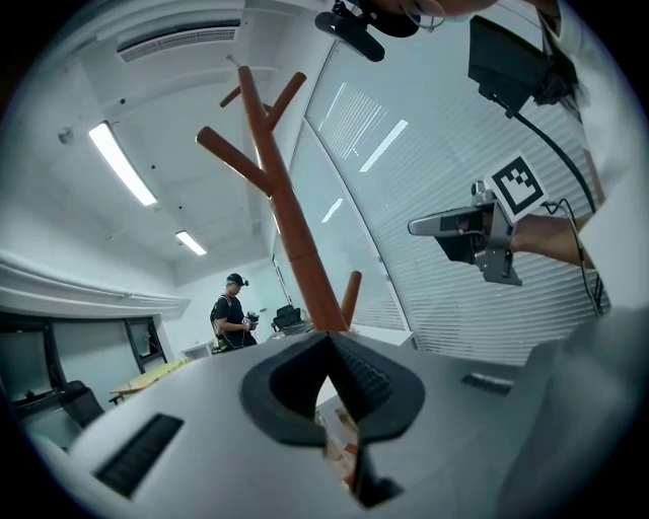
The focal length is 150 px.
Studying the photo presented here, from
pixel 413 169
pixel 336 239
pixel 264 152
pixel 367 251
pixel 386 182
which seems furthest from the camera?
pixel 336 239

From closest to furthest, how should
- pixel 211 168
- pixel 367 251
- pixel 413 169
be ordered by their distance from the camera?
pixel 413 169
pixel 367 251
pixel 211 168

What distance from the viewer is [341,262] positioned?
1138 millimetres

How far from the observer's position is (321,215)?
3.852 feet

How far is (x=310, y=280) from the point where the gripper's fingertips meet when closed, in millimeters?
50

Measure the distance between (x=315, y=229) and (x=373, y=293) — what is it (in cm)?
74.8

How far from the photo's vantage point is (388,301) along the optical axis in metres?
0.82

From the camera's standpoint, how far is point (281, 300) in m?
4.05

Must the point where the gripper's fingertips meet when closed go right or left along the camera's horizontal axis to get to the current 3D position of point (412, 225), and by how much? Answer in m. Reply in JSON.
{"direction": "right", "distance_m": 0.131}

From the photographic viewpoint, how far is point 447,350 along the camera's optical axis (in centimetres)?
53.9

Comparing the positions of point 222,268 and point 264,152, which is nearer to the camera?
point 264,152

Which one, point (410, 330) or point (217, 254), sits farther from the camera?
point (217, 254)

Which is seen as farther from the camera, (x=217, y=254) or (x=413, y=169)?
(x=217, y=254)

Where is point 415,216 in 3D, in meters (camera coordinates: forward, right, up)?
(0.556, 0.365, 0.167)

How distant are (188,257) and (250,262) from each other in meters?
1.82

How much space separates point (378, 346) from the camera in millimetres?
79

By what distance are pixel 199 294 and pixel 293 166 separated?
3.97m

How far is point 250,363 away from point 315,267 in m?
0.10

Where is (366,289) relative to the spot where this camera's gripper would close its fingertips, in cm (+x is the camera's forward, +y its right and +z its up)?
(86.3, 26.5, -15.6)

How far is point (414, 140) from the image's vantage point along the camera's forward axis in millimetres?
441

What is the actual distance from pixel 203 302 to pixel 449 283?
4657 mm

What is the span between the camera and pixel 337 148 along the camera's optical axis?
790 millimetres

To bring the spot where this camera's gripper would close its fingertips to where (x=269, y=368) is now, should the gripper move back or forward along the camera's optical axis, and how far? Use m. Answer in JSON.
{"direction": "back", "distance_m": 0.051}

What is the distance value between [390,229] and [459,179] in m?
0.36

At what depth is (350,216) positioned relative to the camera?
88.9cm

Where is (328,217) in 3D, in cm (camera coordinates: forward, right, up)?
(111.0, 2.2, 29.8)

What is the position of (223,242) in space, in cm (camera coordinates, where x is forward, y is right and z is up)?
(389.4, -289.7, 42.4)
